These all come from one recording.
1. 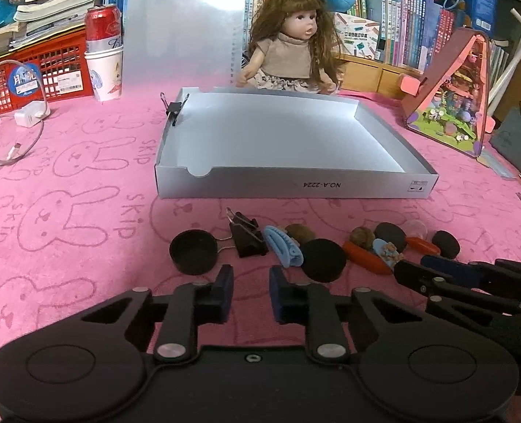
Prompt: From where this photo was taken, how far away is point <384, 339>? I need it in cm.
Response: 6.1 cm.

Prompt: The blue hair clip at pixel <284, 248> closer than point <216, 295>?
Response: No.

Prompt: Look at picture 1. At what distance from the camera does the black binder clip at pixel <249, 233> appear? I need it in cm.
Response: The camera is 19.8 cm from the black binder clip at pixel <249, 233>.

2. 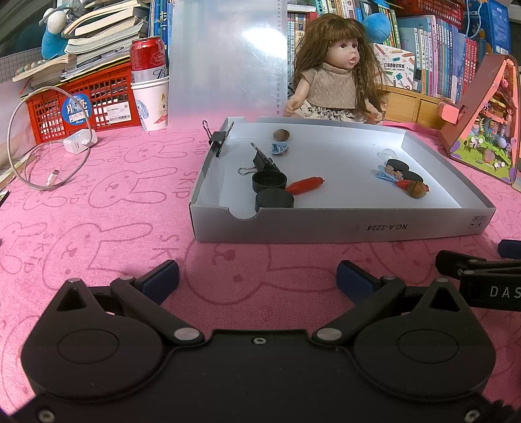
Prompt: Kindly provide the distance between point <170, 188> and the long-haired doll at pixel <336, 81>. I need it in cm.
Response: roughly 33.9 cm

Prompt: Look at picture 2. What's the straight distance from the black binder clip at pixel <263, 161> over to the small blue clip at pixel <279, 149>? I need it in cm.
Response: I get 4.8 cm.

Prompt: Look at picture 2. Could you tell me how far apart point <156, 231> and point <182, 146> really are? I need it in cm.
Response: Best guess: 19.1 cm.

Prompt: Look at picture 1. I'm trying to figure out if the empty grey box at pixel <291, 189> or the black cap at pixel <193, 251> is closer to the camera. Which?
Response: The nearer one is the black cap.

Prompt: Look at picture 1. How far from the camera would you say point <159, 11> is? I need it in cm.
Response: Around 37.0 cm.

